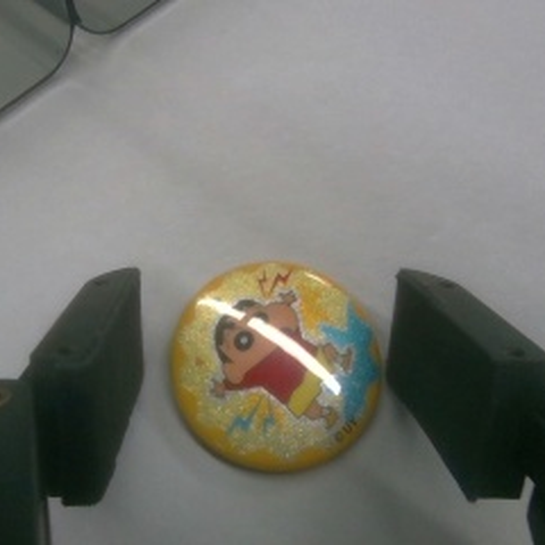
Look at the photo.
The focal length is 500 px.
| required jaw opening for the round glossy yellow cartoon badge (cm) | 4.4 |
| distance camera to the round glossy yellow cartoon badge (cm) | 10.4 |
